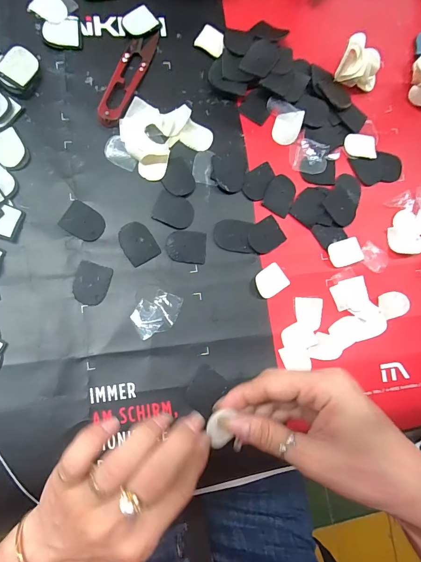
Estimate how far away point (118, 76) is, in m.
0.279
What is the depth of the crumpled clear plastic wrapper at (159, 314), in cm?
27.1
